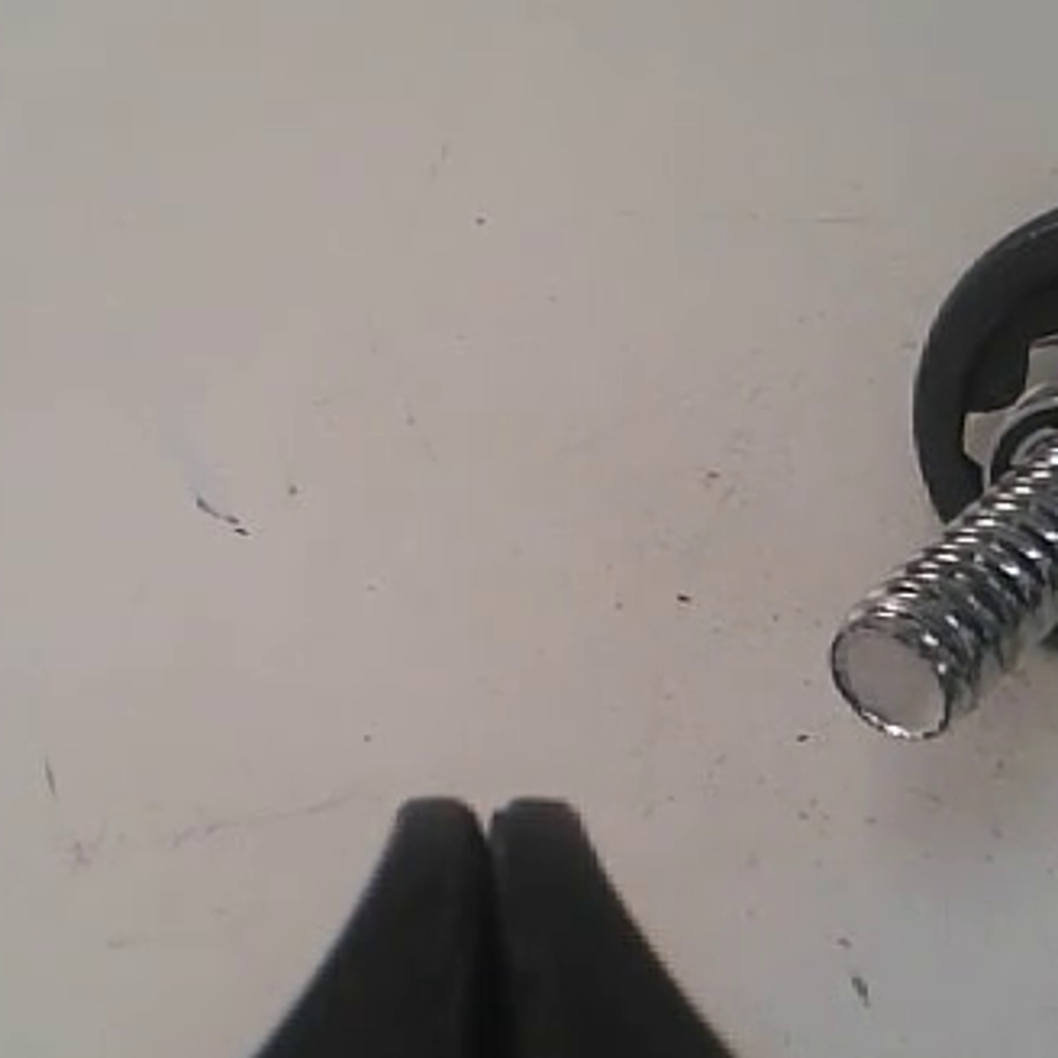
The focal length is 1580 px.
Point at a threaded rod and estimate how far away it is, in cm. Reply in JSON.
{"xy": [924, 646], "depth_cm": 21.3}
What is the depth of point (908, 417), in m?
0.343
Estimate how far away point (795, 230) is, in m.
0.395
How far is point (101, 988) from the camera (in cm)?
22.0
